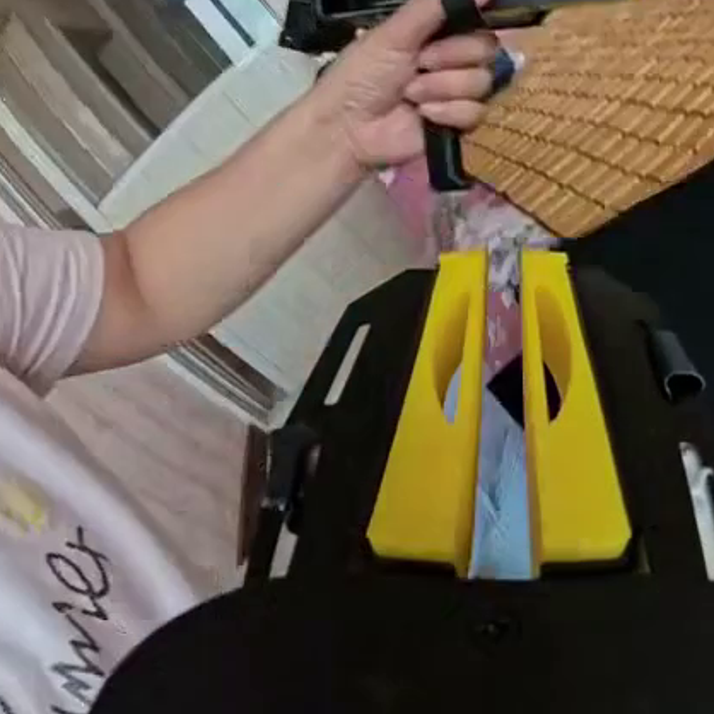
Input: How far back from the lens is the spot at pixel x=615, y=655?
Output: Approximately 4.3 cm.
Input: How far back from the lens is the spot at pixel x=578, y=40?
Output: Approximately 63.1 cm.
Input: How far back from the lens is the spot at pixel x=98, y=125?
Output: Approximately 135.1 cm.
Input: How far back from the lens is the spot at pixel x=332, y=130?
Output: Approximately 26.4 cm.
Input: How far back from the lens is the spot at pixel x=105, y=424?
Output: Approximately 138.3 cm.
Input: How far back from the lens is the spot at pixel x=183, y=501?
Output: Approximately 143.3 cm.
